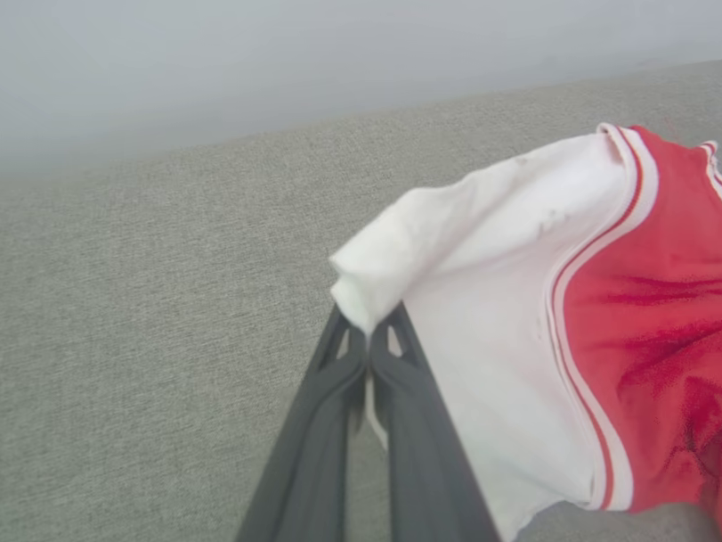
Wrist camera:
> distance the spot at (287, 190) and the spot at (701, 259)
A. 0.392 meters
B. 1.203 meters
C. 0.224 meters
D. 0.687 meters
C.
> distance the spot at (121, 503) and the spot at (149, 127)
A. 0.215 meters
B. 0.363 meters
B.
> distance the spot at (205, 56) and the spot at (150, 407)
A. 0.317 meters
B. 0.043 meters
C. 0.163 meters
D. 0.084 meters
A.
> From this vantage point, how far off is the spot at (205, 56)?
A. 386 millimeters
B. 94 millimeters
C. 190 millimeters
A.
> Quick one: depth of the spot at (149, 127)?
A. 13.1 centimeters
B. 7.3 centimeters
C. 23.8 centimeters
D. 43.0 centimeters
D.
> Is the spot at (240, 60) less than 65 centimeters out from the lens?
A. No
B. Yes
B.
